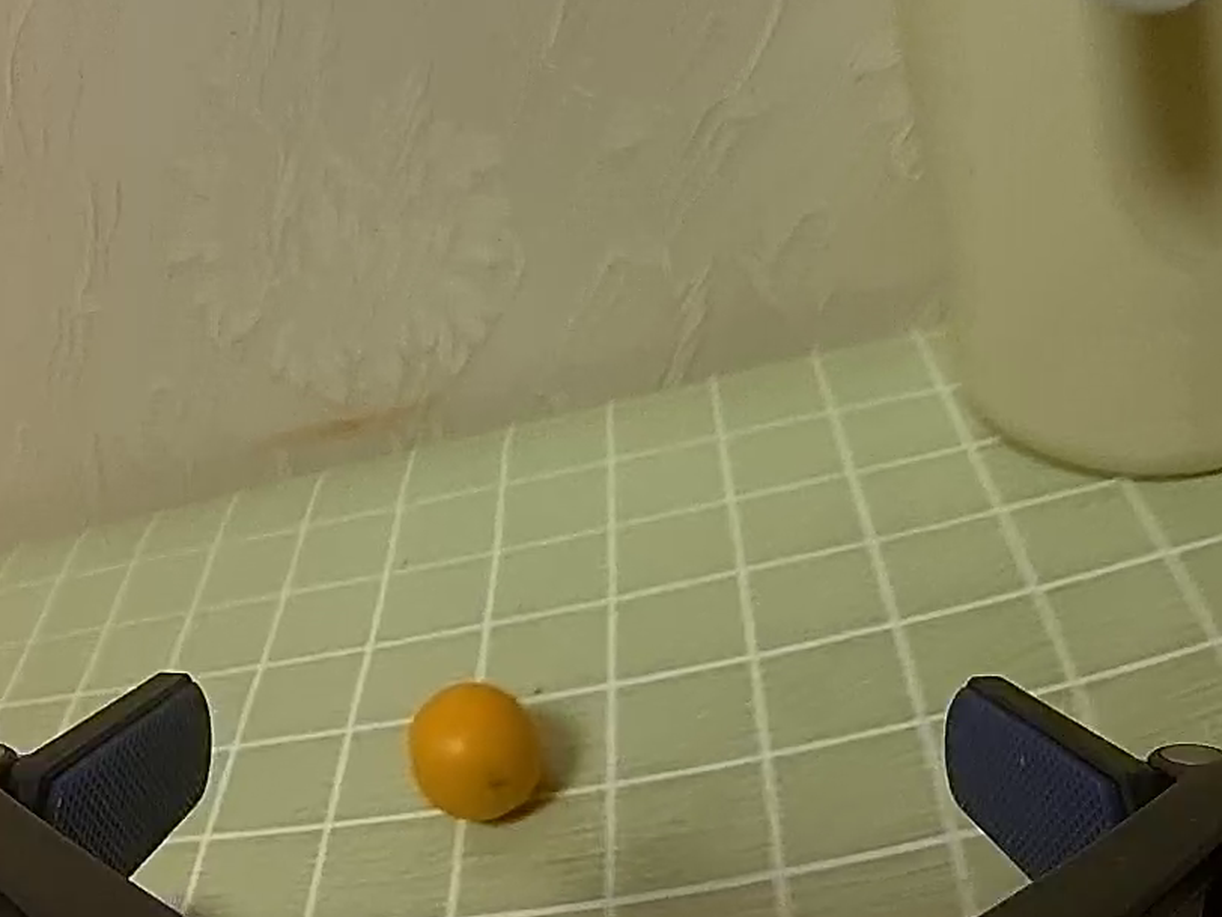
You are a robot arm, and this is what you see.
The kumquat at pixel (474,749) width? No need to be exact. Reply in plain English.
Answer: The kumquat at pixel (474,749) has a width of 3 centimeters.
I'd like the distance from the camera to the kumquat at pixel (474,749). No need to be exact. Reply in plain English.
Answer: The kumquat at pixel (474,749) sits 25 centimeters from the camera.
